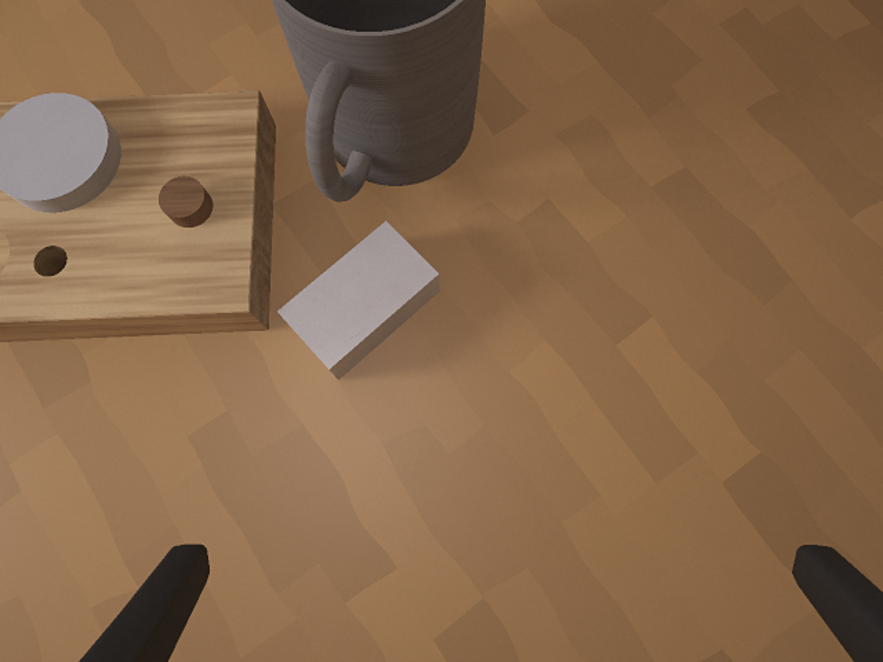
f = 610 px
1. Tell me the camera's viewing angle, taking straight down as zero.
16°
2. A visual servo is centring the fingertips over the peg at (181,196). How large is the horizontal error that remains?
176 millimetres
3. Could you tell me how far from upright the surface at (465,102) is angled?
2°
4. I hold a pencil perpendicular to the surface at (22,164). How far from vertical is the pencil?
0°
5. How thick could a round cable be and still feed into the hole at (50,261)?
14 millimetres
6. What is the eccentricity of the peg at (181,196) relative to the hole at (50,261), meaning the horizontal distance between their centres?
61 millimetres
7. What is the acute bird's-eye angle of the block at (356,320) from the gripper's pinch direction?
43°
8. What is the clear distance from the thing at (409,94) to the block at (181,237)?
22 millimetres
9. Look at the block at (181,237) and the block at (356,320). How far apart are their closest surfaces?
10 millimetres
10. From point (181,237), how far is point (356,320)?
82 millimetres
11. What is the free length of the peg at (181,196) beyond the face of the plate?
10 millimetres
